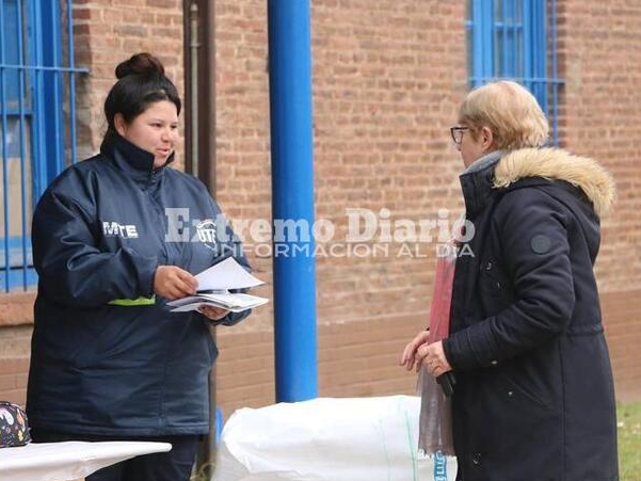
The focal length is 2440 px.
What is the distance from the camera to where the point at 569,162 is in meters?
7.12

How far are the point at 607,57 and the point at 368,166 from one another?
390cm

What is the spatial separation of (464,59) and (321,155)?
84.1 inches

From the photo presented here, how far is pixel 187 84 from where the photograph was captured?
12.4 meters

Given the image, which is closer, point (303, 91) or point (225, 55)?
point (303, 91)

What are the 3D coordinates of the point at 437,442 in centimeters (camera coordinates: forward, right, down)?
(755, 36, 62)

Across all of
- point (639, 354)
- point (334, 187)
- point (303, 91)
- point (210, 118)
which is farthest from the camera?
point (639, 354)

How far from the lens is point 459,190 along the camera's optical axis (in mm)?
16835

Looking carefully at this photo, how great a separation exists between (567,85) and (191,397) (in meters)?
10.9

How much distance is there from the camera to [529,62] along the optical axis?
716 inches

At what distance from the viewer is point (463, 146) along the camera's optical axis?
7313 millimetres

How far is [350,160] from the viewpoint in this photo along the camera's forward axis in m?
15.5

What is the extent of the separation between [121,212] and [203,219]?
426mm

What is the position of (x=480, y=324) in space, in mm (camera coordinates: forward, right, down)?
(6983, 458, 241)

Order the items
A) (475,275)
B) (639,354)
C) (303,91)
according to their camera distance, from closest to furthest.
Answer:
(475,275), (303,91), (639,354)

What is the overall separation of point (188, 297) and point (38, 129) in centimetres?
528

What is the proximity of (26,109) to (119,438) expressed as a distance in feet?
17.0

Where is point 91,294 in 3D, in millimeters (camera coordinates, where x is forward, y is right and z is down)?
(7385, -695, 165)

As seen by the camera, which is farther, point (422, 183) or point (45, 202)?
point (422, 183)

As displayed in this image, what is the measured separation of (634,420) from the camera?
56.3 feet

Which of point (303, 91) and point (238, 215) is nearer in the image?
point (303, 91)

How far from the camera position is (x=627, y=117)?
761 inches

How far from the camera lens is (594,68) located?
61.5 ft
